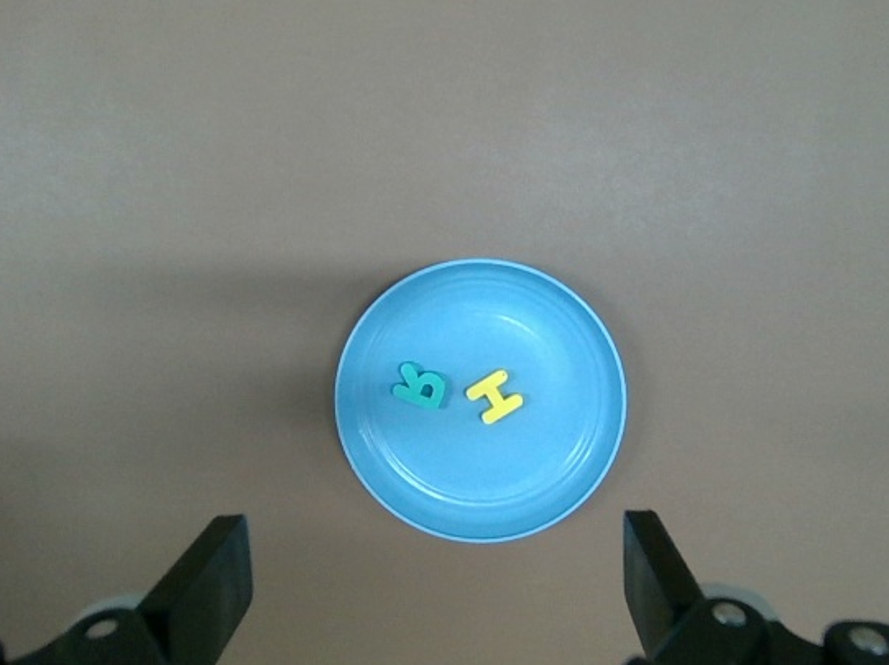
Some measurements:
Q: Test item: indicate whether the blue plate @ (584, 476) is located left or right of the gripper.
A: The blue plate @ (584, 476)? right.
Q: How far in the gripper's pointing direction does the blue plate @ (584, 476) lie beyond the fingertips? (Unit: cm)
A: 26.5 centimetres along the approach axis.
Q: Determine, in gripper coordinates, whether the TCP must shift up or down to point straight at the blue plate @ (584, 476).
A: Move the gripper down.
